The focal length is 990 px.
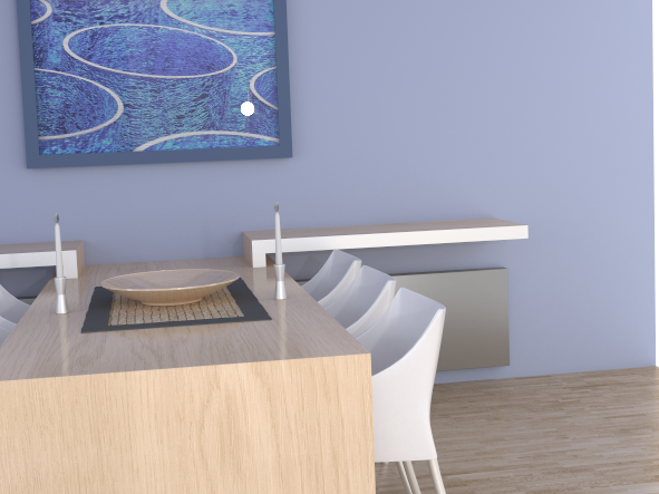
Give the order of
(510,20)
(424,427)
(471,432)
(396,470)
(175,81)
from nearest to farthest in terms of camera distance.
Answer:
(424,427), (396,470), (471,432), (175,81), (510,20)

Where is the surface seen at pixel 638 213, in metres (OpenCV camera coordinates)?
(1.63, -0.18, 5.23)

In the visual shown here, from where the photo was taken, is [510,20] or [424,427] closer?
[424,427]

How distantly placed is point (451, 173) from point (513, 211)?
0.39 metres

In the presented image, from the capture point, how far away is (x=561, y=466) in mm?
3810

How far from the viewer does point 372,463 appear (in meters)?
2.64

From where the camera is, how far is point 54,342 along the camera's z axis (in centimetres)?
290

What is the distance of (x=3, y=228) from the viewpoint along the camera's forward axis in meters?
4.66

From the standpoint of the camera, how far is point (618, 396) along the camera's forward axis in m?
4.76

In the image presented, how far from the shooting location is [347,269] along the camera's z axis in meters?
4.28

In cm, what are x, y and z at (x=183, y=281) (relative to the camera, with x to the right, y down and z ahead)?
(-55, 13, 373)

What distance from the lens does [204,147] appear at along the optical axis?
472cm

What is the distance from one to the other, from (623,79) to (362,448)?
3210 mm

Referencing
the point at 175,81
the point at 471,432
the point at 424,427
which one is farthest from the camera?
the point at 175,81

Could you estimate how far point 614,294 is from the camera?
5.25 meters

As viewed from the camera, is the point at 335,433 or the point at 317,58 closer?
the point at 335,433

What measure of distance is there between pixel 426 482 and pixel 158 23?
95.6 inches

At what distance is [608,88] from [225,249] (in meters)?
2.14

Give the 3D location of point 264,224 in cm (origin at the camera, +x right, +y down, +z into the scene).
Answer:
(-32, -11, 488)

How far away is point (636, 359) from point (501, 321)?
0.83 m

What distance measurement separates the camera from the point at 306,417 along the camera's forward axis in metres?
2.59

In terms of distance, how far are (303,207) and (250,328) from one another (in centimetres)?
195

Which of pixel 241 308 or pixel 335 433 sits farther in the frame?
pixel 241 308
